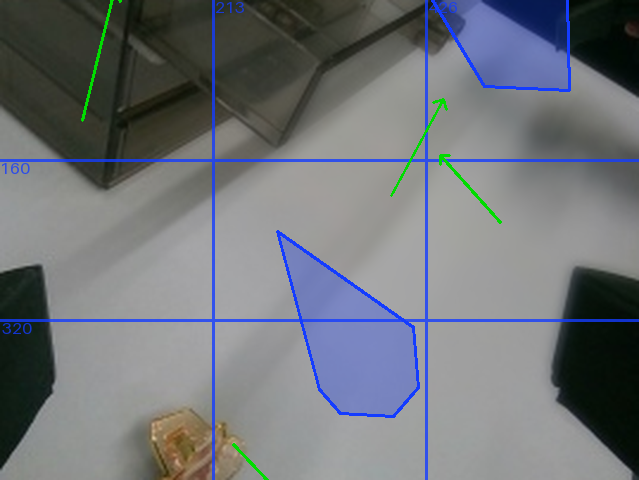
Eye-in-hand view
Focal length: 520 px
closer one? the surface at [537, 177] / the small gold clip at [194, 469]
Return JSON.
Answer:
{"estimate": "small gold clip at [194, 469]"}
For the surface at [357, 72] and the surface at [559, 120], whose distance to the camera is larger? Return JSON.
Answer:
{"estimate": "surface at [559, 120]"}
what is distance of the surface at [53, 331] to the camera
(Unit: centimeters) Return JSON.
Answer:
{"estimate_cm": 16.5}
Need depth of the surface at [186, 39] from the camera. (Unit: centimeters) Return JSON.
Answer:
{"estimate_cm": 15.6}
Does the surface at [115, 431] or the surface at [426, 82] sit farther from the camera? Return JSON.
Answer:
{"estimate": "surface at [426, 82]"}
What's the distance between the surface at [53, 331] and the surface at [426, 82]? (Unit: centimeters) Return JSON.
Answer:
{"estimate_cm": 32.6}
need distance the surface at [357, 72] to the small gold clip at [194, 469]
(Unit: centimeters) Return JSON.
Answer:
{"estimate_cm": 13.6}
